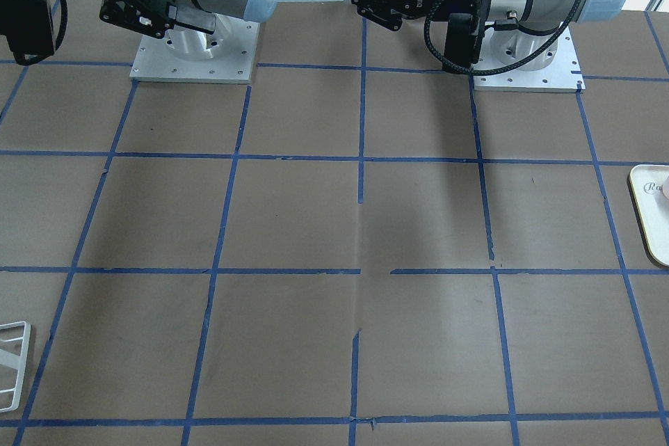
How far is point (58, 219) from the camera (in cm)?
87.0
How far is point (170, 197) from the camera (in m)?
0.906
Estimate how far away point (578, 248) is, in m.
0.897
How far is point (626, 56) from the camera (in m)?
1.151
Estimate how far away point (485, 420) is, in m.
0.741
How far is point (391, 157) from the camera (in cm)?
97.5
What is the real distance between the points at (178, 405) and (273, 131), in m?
0.530
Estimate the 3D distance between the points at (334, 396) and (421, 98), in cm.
62.5
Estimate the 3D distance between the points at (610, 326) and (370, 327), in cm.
41.0
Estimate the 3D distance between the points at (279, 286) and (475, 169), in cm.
43.9
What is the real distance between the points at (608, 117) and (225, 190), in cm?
81.2
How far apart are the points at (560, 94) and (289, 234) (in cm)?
66.8
